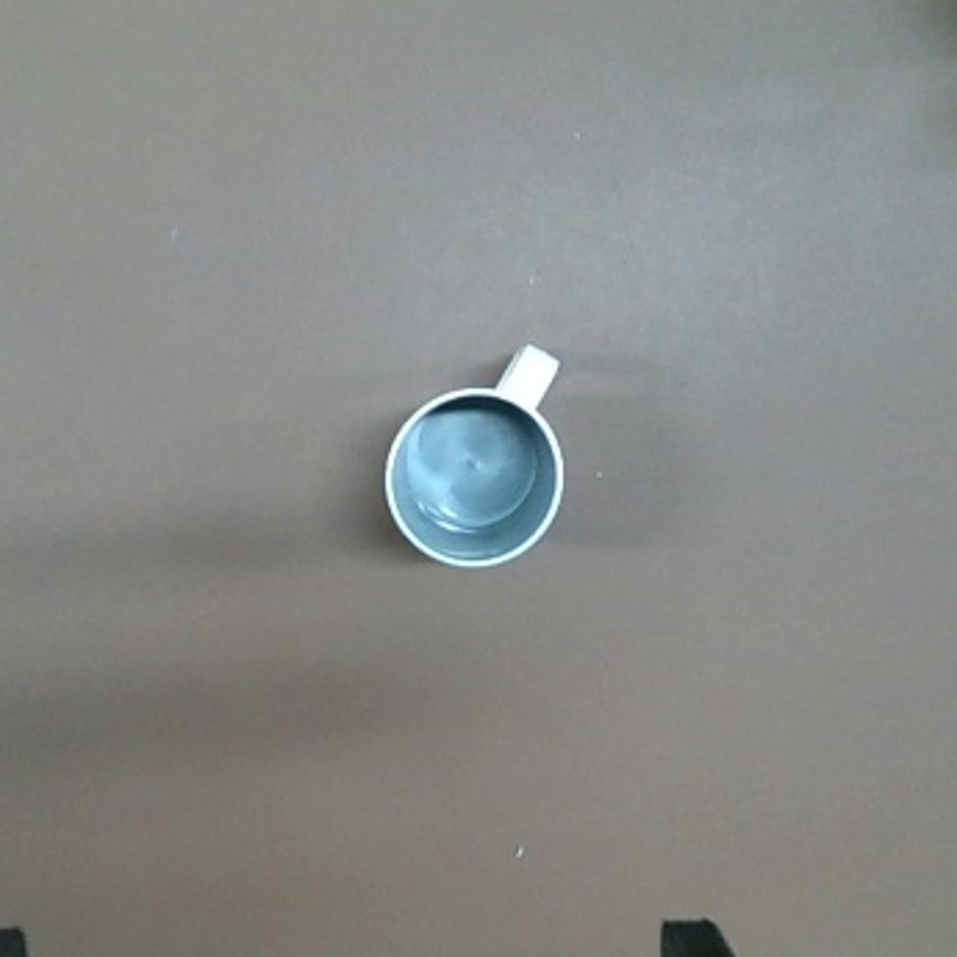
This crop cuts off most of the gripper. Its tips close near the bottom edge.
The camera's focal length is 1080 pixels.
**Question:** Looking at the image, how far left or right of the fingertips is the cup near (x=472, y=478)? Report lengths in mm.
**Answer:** right: 43mm

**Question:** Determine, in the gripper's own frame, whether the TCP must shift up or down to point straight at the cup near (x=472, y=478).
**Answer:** up

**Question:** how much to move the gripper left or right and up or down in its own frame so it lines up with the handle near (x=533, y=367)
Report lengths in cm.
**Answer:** right: 7.5cm; up: 10.9cm

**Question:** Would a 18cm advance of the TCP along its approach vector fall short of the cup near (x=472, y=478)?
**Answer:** yes

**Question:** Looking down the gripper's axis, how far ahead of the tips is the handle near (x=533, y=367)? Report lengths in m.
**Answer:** approximately 0.418m

